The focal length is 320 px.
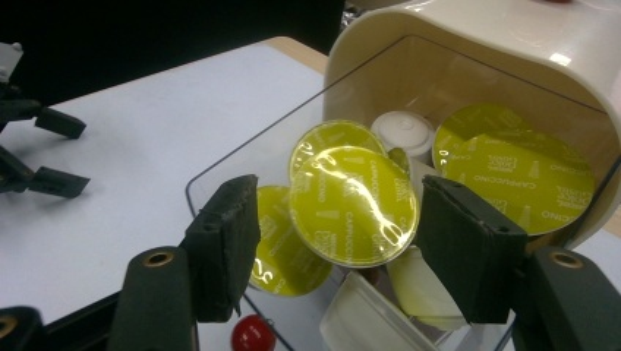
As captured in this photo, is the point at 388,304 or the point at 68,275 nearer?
the point at 388,304

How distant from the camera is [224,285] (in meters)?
0.070

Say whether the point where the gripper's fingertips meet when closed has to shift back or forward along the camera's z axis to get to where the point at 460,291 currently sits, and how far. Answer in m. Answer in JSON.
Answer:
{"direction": "back", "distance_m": 0.036}

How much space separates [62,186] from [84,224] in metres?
0.040

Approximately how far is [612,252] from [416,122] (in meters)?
0.296

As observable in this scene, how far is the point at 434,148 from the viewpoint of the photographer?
16.5cm

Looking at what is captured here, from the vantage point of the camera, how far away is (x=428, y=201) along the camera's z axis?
9.2cm

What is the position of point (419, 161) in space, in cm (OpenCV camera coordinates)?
(5.9, -0.7, 17.2)

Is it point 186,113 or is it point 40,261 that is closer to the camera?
point 40,261

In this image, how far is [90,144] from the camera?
35.5 cm

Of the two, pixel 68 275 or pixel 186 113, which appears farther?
pixel 186 113

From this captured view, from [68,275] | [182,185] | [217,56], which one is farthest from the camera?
[217,56]

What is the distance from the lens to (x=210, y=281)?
0.070 meters

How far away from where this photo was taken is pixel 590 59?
0.099 metres

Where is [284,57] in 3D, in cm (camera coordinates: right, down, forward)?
(-4.2, -19.9, 53.7)

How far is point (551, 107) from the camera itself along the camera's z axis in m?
0.158

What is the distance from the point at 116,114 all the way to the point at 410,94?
358 mm

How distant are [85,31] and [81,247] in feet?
1.595

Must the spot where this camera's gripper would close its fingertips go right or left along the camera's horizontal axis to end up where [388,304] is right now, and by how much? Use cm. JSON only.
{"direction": "right", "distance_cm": 1.9}

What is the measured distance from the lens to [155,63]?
692 mm

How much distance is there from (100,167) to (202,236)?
0.332 meters

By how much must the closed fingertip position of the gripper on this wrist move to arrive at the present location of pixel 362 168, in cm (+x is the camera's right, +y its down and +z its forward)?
(1.2, -0.9, 1.7)

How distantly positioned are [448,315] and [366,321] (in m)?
0.029

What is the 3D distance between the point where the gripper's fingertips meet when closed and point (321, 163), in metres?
0.022

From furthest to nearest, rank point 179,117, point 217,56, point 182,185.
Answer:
point 217,56, point 179,117, point 182,185

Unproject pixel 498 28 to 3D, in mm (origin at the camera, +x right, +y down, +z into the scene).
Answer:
(66, -52, 111)

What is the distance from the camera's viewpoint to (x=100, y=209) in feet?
0.967
